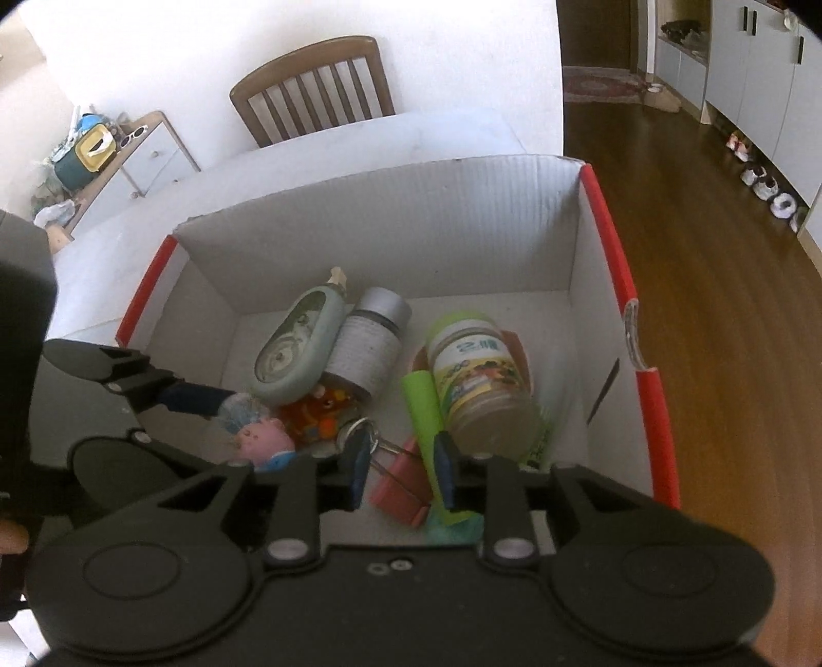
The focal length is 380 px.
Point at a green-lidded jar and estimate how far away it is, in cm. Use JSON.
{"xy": [486, 404], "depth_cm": 15.7}
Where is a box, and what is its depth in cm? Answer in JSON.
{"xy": [515, 237], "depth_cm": 22.0}
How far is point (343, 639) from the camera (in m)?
0.038
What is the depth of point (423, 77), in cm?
91.6
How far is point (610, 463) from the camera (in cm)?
15.0
